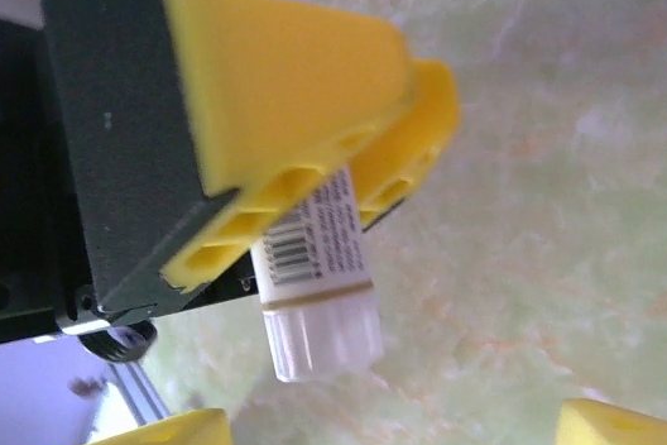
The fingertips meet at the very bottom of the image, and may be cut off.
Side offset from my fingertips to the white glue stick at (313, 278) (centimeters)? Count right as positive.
-1.6

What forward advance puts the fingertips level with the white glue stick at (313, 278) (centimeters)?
1.6

